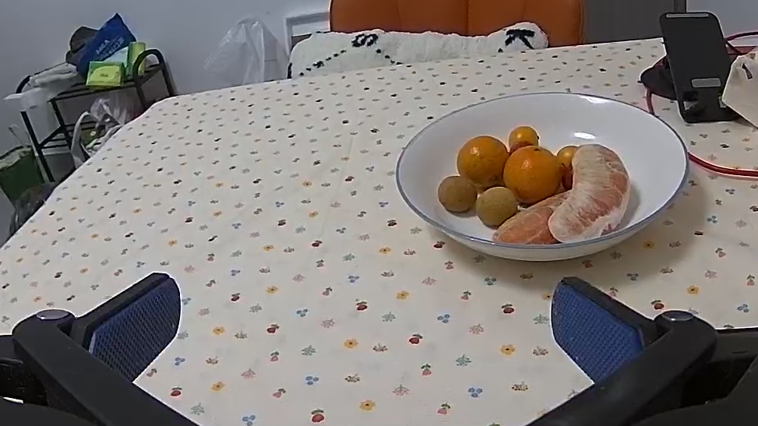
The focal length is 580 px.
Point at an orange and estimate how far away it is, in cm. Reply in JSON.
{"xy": [482, 158], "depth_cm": 41.5}
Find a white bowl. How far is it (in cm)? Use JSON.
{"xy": [650, 148], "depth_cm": 38.9}
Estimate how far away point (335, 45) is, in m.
1.03
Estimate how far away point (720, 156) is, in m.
0.40
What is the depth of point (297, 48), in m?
1.07
